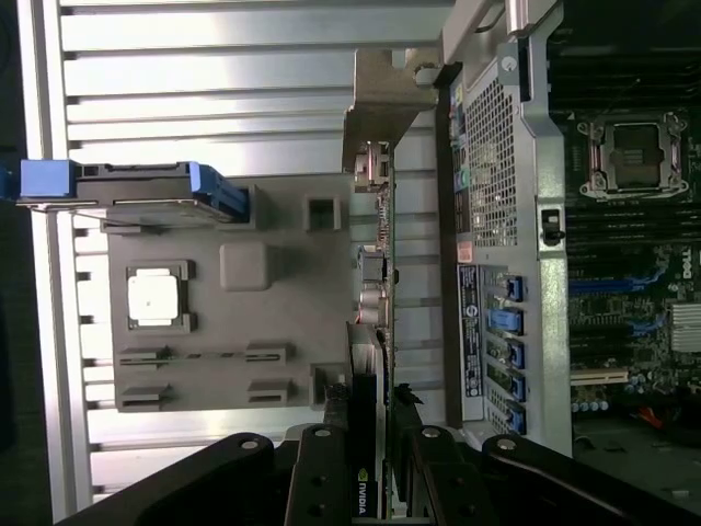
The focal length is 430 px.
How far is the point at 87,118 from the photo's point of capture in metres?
0.394

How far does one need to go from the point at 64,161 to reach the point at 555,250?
0.275m

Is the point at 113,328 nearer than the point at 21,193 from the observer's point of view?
No

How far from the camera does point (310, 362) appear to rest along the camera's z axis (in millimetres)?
398

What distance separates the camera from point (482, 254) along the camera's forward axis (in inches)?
12.83

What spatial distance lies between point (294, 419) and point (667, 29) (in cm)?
45.8

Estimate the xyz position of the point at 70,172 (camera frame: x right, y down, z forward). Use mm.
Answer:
(-154, -53, 236)

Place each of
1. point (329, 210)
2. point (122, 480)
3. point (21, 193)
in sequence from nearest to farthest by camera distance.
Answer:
point (21, 193)
point (329, 210)
point (122, 480)

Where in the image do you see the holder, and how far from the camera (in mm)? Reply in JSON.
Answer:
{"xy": [230, 317], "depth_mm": 393}

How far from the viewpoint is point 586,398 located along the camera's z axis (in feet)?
1.283

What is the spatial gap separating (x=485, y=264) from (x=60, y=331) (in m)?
0.382

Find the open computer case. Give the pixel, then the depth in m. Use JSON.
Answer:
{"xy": [492, 164], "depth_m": 0.301}

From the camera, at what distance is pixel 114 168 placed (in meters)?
0.241

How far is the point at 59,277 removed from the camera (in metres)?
0.397

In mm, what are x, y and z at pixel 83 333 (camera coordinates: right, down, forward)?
(-247, 61, 396)

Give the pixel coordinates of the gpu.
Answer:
(371, 274)

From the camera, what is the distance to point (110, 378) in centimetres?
39.8

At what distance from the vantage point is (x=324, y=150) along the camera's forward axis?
397mm

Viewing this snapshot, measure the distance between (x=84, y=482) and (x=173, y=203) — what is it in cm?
32.1

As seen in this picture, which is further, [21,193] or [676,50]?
[676,50]
